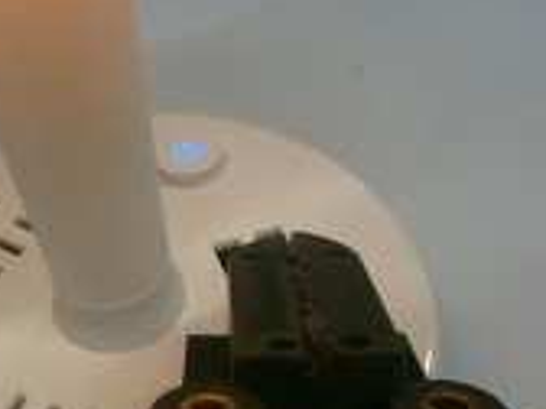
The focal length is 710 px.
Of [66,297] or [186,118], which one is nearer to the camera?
[66,297]

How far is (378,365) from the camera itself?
7.3 centimetres

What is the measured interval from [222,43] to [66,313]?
146 millimetres

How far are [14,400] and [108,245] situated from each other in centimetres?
3.3

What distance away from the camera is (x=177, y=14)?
25.5cm

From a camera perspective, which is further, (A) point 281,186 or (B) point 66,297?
(A) point 281,186

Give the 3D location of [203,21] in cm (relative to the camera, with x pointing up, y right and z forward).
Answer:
(6.4, -2.5, 25.3)

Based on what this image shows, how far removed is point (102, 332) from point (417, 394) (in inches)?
2.50

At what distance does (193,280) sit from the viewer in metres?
0.131

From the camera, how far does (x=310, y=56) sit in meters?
0.237

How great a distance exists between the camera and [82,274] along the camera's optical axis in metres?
0.109

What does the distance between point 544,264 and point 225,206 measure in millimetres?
81

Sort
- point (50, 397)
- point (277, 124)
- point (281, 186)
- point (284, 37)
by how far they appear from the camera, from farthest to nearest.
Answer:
point (284, 37), point (277, 124), point (281, 186), point (50, 397)

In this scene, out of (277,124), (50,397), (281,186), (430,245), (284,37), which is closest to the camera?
(50,397)

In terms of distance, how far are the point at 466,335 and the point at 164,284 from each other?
0.243 ft

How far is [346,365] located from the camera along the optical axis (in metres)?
0.072

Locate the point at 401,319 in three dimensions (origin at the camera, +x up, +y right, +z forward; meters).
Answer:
(-0.021, 0.023, 0.126)

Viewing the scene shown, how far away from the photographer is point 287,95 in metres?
0.221

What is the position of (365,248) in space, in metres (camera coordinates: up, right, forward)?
(-0.009, 0.018, 0.137)

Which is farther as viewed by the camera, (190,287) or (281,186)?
(281,186)

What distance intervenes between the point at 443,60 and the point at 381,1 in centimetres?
4.1

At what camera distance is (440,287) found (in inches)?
6.60

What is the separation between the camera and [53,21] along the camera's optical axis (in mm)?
78
